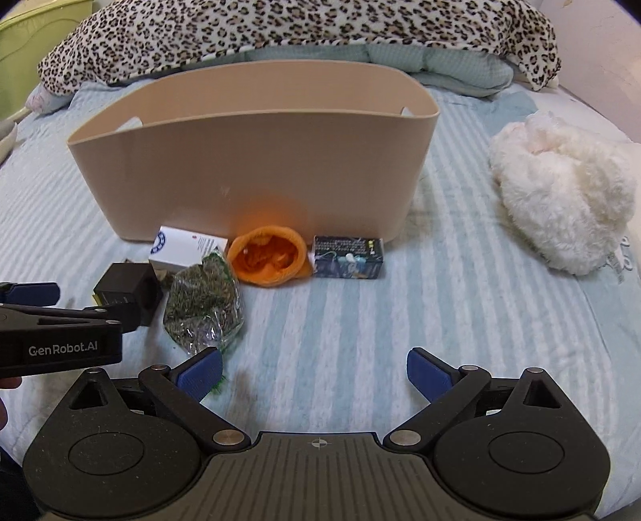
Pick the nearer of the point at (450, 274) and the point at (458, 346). Pretty sure it's the point at (458, 346).
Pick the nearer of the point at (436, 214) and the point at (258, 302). Pretty sure it's the point at (258, 302).
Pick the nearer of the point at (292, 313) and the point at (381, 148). Pretty sure it's the point at (381, 148).
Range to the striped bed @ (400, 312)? It's roughly 0.206 m from the lens.
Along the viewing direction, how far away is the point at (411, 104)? 0.227 m.
